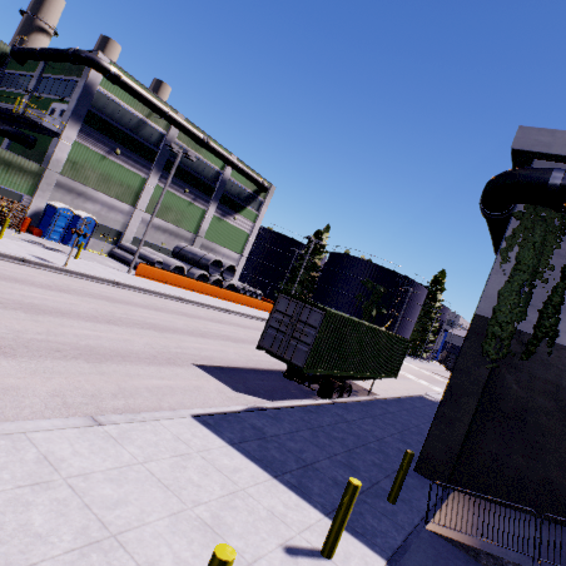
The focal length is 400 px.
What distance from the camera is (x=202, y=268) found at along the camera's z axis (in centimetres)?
4035

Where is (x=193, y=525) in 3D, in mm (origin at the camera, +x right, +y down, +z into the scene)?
(-1222, 3390, 5800)

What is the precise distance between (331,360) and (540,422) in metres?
7.38

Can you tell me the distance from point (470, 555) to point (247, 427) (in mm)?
5466

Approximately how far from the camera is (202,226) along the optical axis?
45784mm

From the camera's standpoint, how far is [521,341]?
431 inches

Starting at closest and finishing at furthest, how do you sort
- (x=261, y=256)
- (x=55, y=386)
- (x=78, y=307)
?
(x=55, y=386), (x=78, y=307), (x=261, y=256)

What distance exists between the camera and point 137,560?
487 centimetres

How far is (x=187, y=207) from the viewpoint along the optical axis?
43722 millimetres

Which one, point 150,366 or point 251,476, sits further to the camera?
point 150,366

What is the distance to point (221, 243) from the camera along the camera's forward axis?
49029 millimetres

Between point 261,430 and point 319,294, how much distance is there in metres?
58.0

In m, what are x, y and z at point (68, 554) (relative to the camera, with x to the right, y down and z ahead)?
(-2.30, 2.95, 4.65)

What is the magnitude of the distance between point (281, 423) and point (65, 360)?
5773 millimetres

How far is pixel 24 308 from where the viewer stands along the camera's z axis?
13758 mm

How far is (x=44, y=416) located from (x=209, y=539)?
4.10 meters

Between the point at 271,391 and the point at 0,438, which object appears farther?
the point at 271,391

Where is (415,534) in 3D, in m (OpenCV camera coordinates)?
(2.67, 5.03, 7.84)

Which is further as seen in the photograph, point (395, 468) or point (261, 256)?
point (261, 256)

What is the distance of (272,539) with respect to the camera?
20.0 ft

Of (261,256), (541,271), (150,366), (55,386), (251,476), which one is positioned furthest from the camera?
(261,256)

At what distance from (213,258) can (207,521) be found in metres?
35.1

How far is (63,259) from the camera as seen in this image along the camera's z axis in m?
25.1
